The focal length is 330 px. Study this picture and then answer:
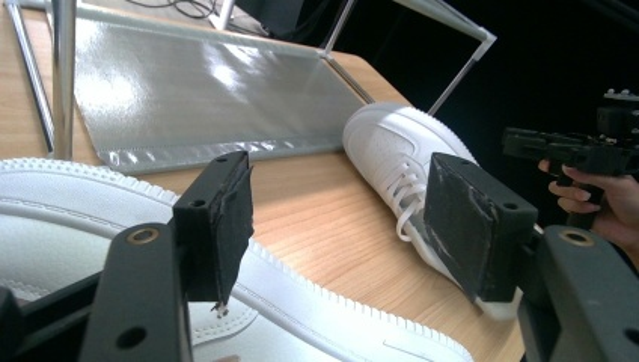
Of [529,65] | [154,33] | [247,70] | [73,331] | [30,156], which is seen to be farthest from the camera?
[529,65]

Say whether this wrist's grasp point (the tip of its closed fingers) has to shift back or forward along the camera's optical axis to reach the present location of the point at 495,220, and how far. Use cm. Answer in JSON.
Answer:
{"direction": "back", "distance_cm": 3.7}

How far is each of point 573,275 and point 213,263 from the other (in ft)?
0.24

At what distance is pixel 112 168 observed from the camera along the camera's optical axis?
0.26 m

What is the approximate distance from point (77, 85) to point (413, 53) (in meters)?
1.39

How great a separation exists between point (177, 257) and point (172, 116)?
0.988 ft

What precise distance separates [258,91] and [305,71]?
0.15 m

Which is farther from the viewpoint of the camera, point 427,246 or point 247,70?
point 247,70

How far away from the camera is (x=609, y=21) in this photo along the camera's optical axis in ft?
3.17

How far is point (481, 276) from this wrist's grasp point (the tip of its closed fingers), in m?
0.05

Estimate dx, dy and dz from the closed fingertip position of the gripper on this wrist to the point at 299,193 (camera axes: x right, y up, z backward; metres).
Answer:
(-0.030, -0.008, -0.231)

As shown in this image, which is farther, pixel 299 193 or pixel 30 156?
pixel 299 193

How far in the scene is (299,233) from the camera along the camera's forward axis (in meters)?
0.30

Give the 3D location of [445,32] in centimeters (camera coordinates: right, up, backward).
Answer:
(52.3, 60.7, -133.2)

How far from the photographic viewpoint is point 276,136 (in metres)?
0.39

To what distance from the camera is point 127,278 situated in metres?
0.06

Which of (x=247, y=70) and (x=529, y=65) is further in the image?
(x=529, y=65)

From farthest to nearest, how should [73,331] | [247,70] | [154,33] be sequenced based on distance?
[247,70] → [154,33] → [73,331]

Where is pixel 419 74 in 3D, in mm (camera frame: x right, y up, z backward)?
(447, 464, -1430)

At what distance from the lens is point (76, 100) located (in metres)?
0.29

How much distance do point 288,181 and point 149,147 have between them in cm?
13.6

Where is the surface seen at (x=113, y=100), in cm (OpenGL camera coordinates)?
(-19.4, 7.6, -30.8)

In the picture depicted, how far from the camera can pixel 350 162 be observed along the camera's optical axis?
0.43m

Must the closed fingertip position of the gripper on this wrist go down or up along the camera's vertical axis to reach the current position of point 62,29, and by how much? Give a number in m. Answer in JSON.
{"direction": "up", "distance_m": 0.087}

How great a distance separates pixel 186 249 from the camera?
7.4cm

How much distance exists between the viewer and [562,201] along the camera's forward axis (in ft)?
1.36

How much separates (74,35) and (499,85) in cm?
131.7
